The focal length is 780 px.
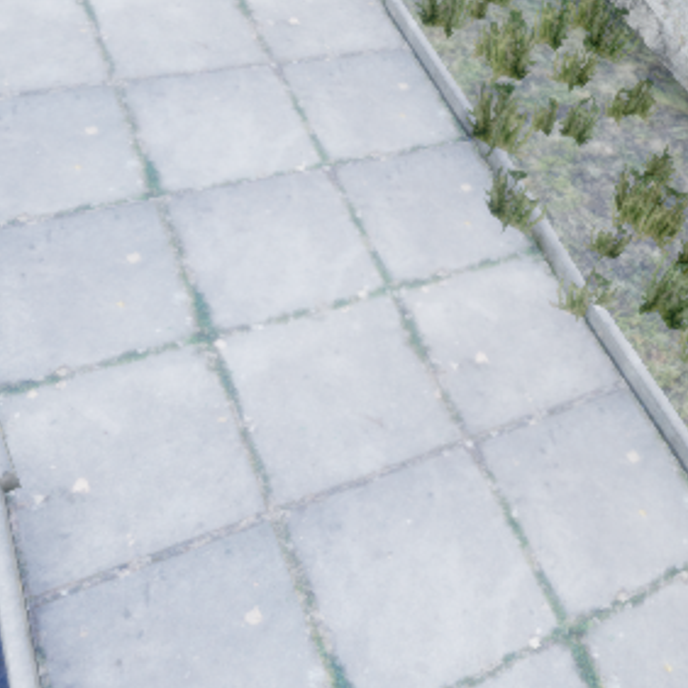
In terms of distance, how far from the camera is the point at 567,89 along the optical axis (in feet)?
18.2

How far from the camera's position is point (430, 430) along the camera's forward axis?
392cm

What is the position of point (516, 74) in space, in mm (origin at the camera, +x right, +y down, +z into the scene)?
(1267, -1965, 5479)

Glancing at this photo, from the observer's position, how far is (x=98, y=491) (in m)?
3.67

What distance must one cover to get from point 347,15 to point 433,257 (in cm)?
231

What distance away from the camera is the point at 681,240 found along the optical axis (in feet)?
14.8

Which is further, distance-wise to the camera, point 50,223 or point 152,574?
point 50,223

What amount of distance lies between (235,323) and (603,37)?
3.70m

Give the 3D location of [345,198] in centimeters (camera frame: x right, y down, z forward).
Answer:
(4, -88, 474)

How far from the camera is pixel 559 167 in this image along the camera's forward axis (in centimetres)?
507

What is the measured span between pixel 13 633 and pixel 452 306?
2.50 meters

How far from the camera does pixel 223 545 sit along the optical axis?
3.56 metres

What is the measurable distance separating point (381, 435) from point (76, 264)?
1817mm

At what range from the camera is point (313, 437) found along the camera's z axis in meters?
3.86

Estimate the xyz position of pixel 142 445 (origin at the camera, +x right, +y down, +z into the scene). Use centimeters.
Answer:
(-87, 45, 380)

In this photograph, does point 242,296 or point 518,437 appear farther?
point 242,296

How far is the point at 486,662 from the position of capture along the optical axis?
3331mm

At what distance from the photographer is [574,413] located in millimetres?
4024

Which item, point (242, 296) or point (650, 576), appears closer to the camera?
point (650, 576)

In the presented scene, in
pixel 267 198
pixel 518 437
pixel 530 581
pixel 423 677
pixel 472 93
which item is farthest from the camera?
pixel 472 93

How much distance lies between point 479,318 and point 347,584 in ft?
5.34

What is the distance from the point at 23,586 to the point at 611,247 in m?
3.48

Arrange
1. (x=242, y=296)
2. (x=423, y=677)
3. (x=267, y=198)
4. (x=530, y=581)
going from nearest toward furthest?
1. (x=423, y=677)
2. (x=530, y=581)
3. (x=242, y=296)
4. (x=267, y=198)
